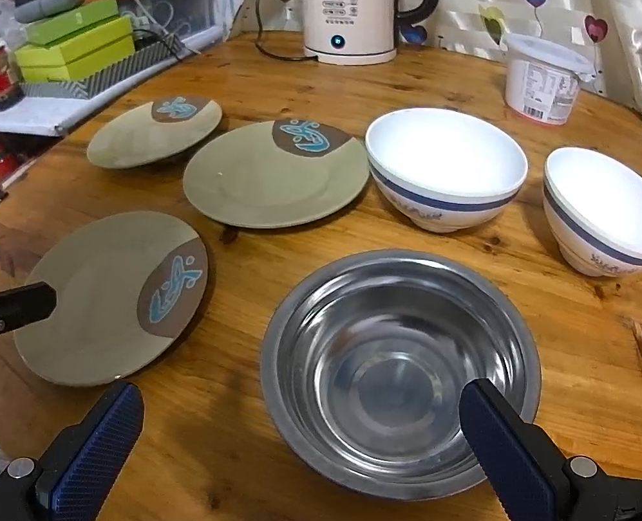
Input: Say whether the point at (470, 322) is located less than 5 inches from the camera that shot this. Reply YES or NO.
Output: NO.
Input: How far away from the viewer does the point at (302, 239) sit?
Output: Somewhere near 10.9 inches.
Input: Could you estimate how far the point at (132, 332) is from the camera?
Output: Around 8.6 inches.
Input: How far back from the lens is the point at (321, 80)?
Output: The camera is 18.9 inches from the point at (321, 80).
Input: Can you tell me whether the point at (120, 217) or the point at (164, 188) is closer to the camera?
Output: The nearer one is the point at (120, 217).
